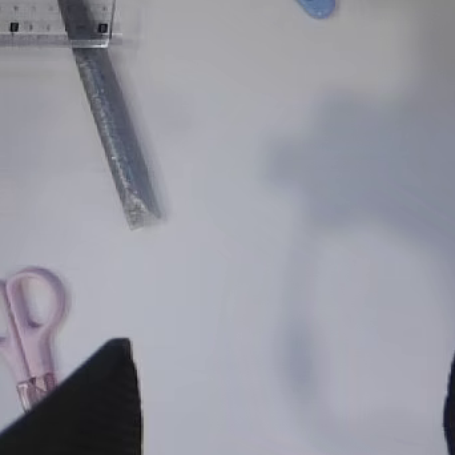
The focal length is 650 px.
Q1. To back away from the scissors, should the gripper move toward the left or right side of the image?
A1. right

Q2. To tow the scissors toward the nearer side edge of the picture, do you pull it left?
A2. yes

